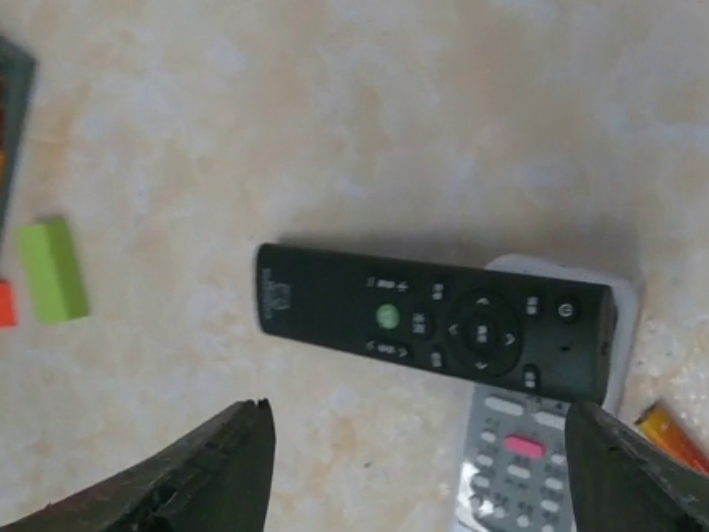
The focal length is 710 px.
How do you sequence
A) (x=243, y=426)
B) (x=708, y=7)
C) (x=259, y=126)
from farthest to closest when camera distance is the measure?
(x=259, y=126) > (x=708, y=7) > (x=243, y=426)

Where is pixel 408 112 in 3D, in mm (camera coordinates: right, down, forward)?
(21, -57, 267)

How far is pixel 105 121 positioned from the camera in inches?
13.83

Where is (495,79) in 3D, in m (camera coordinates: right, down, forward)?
(0.050, -0.065, 0.248)

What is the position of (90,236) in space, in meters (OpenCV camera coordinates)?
(-0.130, -0.014, 0.371)

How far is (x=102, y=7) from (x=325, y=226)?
0.485 feet

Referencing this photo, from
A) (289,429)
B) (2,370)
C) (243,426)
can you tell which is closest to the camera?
(243,426)

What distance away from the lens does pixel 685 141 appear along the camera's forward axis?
21.8 centimetres

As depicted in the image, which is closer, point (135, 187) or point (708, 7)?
point (708, 7)

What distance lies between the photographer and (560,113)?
0.238 meters

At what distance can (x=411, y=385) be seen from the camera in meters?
0.287

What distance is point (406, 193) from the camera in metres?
0.274

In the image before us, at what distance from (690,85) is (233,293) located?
0.207 meters

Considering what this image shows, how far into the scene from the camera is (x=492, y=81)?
24.9 cm

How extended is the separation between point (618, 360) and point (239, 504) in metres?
0.146

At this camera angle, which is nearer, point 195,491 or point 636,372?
point 195,491

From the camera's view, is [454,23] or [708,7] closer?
[708,7]

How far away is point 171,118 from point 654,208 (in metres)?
0.212

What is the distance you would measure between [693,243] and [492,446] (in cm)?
10.1

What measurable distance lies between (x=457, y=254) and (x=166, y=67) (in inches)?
6.17

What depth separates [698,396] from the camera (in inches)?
8.95

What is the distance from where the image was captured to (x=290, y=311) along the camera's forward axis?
0.291 metres

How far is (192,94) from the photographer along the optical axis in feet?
1.052
